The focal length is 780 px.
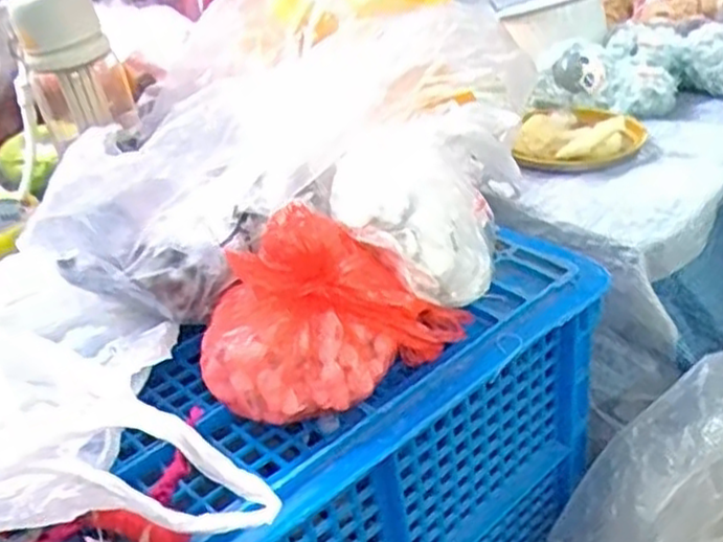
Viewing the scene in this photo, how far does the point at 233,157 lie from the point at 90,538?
0.798 ft

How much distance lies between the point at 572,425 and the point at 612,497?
68mm

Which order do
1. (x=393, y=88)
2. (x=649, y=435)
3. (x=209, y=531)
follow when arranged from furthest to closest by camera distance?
(x=649, y=435), (x=393, y=88), (x=209, y=531)

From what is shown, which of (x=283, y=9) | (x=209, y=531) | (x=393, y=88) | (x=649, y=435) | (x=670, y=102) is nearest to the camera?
(x=209, y=531)

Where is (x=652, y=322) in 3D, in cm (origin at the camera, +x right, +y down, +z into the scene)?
(23.4, 4.2, 62.8)

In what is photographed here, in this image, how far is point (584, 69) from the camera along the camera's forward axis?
0.83 metres

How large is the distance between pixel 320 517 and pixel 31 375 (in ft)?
0.67

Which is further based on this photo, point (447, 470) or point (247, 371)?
point (447, 470)

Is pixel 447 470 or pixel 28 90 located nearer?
pixel 447 470

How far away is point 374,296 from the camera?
1.629 ft

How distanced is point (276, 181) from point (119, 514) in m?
0.24

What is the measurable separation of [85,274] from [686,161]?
20.84 inches

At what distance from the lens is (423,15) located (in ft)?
1.76

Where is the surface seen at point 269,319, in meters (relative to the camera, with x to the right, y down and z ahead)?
(-0.057, 0.030, 0.482)

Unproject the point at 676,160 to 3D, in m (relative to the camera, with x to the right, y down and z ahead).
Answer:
(0.291, -0.102, 0.719)

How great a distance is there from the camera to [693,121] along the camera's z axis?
79.9 centimetres

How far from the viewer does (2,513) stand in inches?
16.32

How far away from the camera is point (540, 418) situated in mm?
611

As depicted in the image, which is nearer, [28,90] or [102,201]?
[102,201]

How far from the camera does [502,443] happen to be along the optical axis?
58.5 cm

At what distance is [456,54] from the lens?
53.9 cm

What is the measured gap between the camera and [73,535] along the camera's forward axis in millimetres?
427

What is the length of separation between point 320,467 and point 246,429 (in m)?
0.07
